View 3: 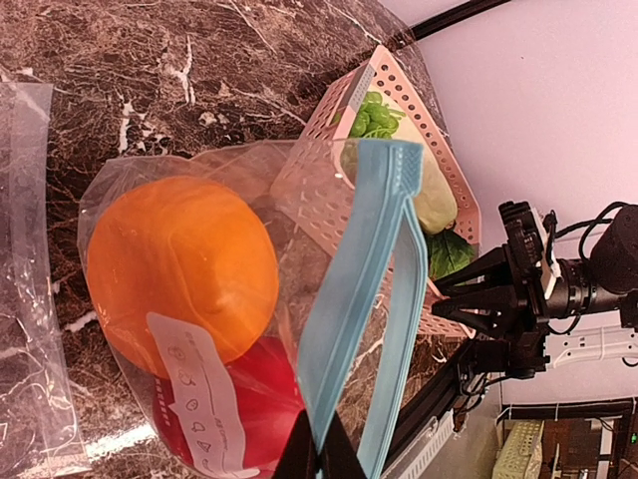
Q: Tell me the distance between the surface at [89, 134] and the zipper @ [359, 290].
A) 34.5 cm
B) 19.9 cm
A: B
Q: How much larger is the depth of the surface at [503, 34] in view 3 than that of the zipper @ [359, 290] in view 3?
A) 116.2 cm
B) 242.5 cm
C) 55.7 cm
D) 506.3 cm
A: C
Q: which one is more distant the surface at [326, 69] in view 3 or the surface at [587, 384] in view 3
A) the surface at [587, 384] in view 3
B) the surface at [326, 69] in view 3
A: A
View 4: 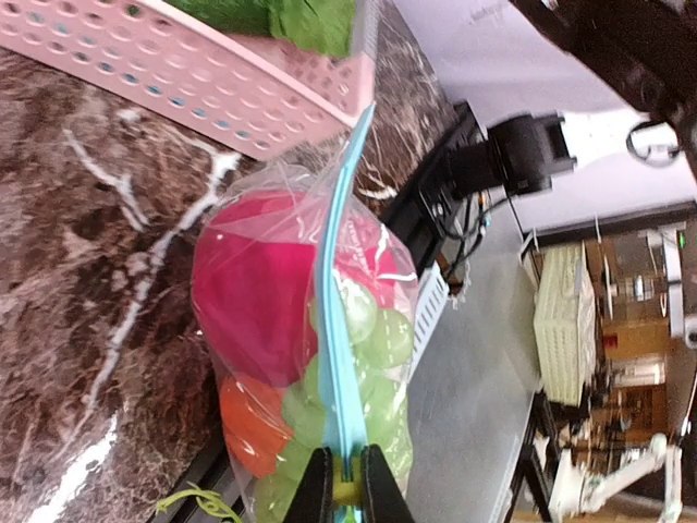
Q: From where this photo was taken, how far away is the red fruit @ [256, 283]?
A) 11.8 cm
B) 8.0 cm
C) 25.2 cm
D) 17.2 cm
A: A
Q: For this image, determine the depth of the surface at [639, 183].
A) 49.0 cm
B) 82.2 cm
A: A
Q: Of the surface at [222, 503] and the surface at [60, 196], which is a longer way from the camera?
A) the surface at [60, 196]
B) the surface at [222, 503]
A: B
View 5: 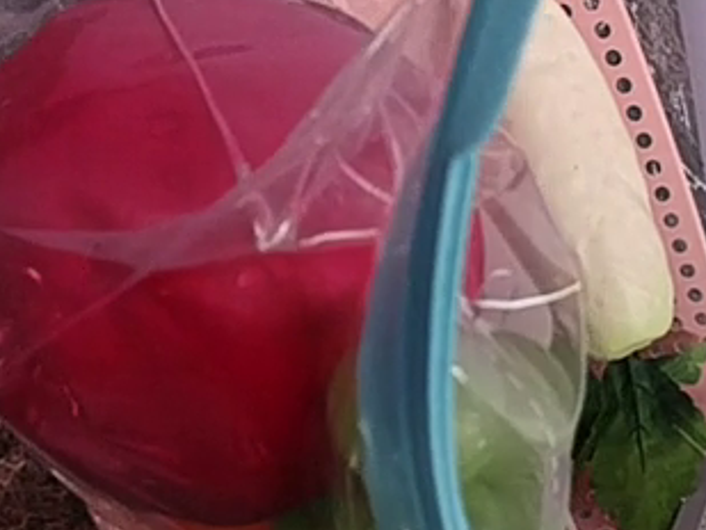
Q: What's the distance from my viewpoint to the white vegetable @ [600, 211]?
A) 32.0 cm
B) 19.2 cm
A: A
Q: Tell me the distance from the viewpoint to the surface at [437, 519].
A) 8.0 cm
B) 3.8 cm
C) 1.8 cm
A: A
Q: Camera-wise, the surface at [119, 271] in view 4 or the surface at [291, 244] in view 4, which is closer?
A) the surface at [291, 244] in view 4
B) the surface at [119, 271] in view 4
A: A
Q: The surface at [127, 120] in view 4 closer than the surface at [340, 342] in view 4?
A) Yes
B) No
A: B
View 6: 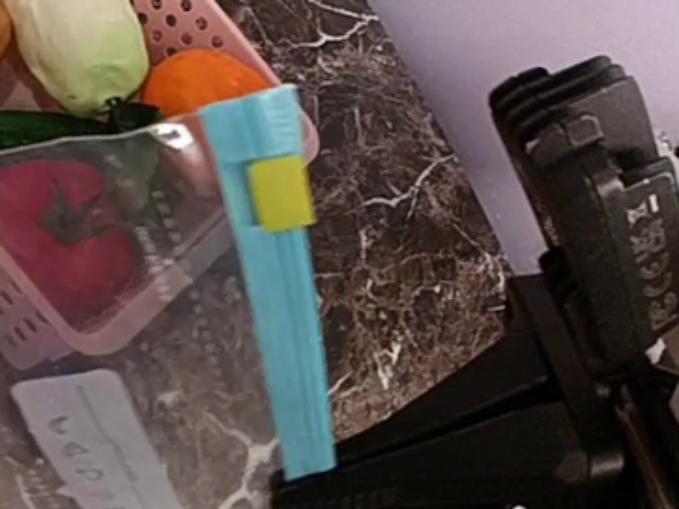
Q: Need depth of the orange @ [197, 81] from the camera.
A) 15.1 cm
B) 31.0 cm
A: B
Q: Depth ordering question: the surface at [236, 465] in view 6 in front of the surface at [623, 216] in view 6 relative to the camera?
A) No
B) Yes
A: A
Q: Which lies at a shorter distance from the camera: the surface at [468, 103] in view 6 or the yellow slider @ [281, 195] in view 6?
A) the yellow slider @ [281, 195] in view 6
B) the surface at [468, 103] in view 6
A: A
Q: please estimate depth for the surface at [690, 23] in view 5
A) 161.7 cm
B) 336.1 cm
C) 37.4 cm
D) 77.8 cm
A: D
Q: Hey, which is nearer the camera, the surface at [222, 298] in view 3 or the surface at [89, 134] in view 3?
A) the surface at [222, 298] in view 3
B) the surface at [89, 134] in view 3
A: A
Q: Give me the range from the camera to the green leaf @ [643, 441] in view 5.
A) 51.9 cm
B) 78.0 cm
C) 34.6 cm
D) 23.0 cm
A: C
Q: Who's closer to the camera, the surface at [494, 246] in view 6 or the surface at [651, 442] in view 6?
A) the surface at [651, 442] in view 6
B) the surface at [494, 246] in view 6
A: A
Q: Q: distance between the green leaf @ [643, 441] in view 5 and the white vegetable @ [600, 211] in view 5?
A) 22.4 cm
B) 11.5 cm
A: B
